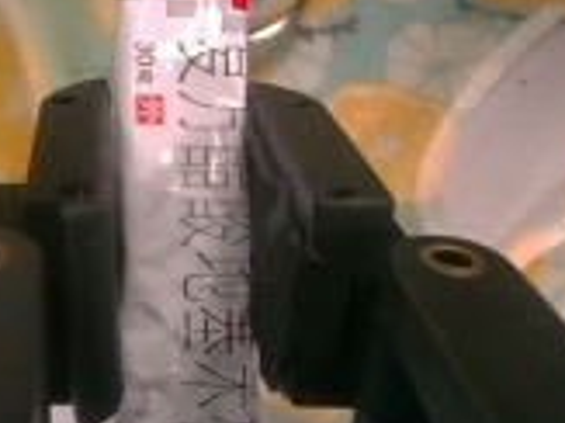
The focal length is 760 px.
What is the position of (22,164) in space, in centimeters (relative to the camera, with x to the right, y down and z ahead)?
(-6.7, -1.2, 18.6)

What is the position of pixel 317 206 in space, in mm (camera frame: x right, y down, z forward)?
(3, -1, 81)

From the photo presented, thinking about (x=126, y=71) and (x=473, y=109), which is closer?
(x=126, y=71)

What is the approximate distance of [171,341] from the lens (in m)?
0.089

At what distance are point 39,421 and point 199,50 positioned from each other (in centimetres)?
4.8

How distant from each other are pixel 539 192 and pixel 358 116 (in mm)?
69

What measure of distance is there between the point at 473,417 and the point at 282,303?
0.028 meters

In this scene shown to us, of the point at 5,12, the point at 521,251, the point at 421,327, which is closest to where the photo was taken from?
the point at 421,327

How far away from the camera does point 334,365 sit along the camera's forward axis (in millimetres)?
89

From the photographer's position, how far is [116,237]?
88mm

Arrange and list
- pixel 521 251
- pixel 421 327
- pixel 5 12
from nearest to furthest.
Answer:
pixel 421 327
pixel 5 12
pixel 521 251

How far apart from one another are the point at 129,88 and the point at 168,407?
1.50 inches

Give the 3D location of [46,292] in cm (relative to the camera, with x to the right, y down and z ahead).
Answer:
(-2.6, 0.9, 8.0)

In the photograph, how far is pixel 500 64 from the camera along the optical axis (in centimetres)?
29.6

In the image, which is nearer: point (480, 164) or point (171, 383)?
point (171, 383)

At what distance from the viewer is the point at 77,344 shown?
0.081 meters

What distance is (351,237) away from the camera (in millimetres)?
84

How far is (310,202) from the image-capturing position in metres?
0.082

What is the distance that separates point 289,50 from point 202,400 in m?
0.196

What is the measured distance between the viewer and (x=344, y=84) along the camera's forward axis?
0.271m

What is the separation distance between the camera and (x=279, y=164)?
0.089 meters

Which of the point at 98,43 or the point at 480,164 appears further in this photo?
the point at 480,164
